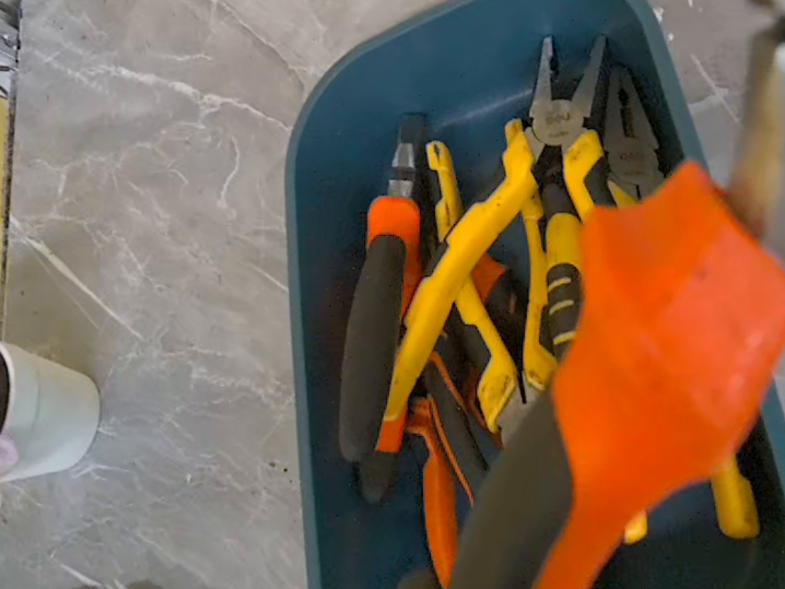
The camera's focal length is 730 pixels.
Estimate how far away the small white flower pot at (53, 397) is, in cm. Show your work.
True span ~ 5.1 cm
Edges: (3, 411), (98, 408)
Span in pixels = sqrt((98 - 3)**2 + (411 - 408)**2) = 95 px
Distance from the camera = focal length * true span / span in pixels = 730 * 5.1 / 95 = 39.2 cm
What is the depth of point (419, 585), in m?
0.090
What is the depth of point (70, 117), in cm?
50.3
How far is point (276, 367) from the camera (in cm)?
36.8
